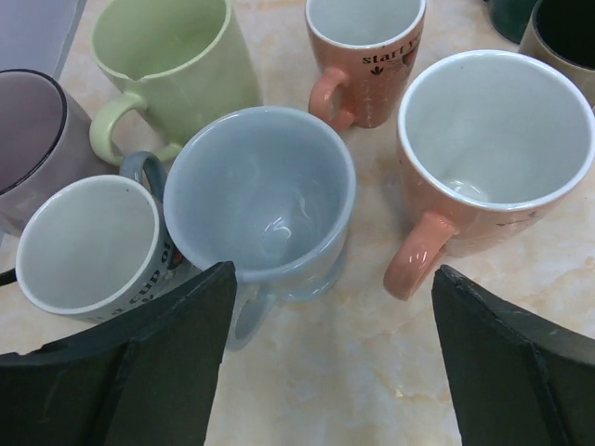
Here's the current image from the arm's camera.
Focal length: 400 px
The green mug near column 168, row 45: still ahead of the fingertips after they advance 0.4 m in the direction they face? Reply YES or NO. NO.
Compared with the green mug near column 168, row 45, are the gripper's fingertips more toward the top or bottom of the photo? Bottom.
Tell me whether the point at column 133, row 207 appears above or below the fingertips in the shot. Above.
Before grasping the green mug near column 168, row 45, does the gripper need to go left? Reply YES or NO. YES.
